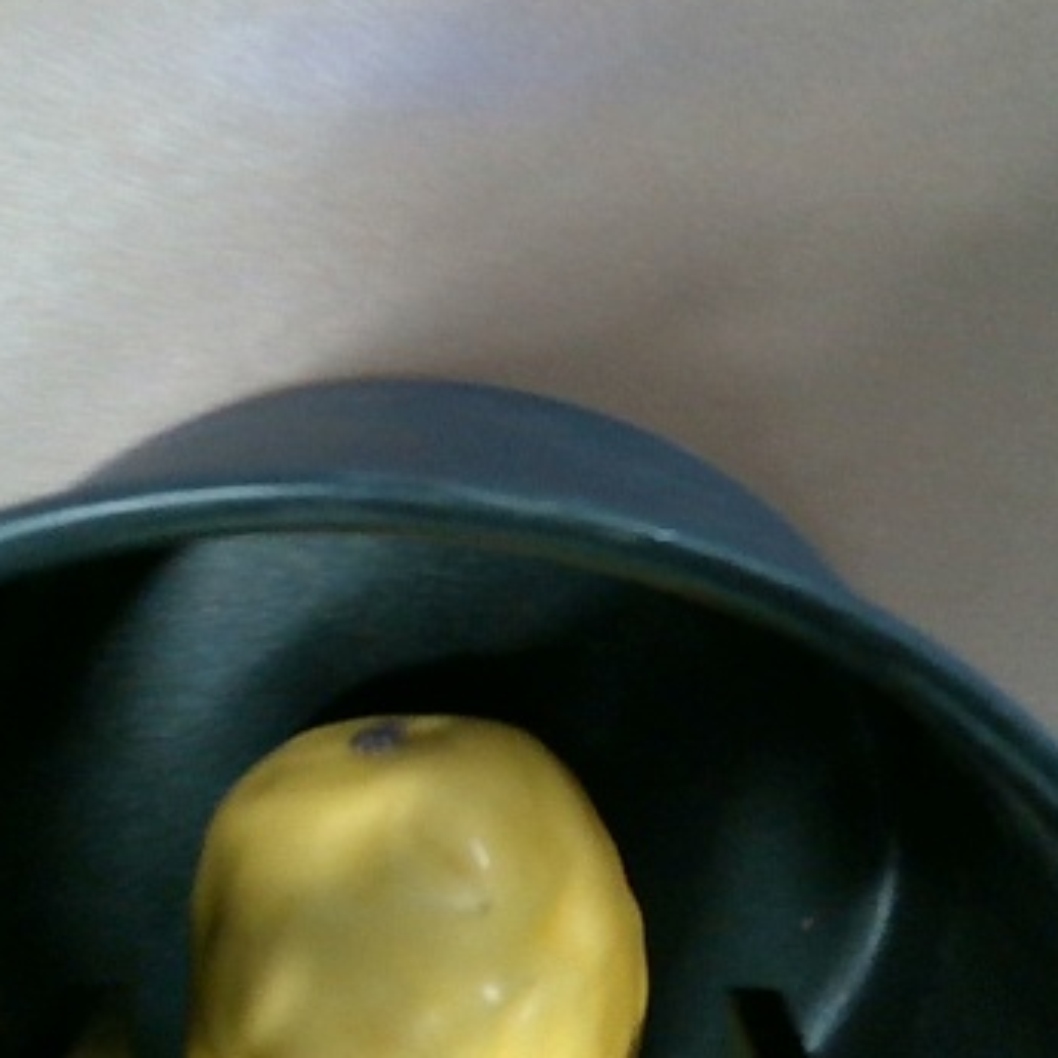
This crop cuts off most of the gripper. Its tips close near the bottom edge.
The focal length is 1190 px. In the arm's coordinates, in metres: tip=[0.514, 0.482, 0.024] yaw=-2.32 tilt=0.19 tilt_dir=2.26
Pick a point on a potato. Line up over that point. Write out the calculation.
Potato: pixel (417, 1053)
Spot straight below the gripper: (437, 1028)
Error right in the picture ≈ 0.000 m
Error up in the picture ≈ 0.012 m, after correcting for the viewing angle (in raw pixels, the point is below the landing spot)
Picture right, in the arm's axes = (cos(yaw), sin(yaw)) = (cos(-2.32), sin(-2.32)) = (-0.681, -0.732)
Picture up, in the arm's axes = (-sin(yaw), cos(yaw)) = (0.732, -0.681)
Move = error right * picture right + error up * picture up = 0.000 * (-0.681, -0.732) + 0.012 * (0.732, -0.681) = (0.009, -0.008) m
Target = tip + move = (0.514, 0.482) + (0.009, -0.008) = (0.523, 0.474) m
Distance to move = sqrt(0.009^2 + (-0.008)^2) = 0.012 m
Lined up already (within 0.02 m)? 0.012 < 0.02, so yes
